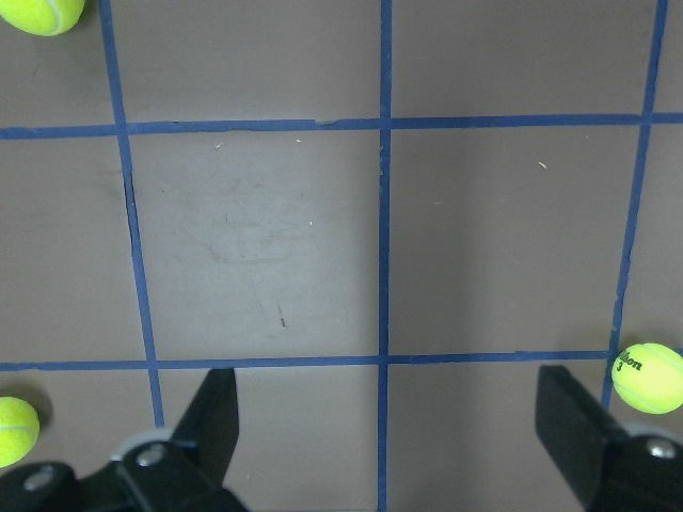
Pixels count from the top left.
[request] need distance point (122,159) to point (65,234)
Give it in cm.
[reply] 9.4
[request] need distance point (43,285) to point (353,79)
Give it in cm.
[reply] 36.1
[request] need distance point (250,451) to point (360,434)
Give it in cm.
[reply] 12.2
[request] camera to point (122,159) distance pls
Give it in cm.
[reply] 45.8
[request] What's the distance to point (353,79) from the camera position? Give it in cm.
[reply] 44.3
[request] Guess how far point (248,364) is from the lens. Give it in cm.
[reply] 51.8
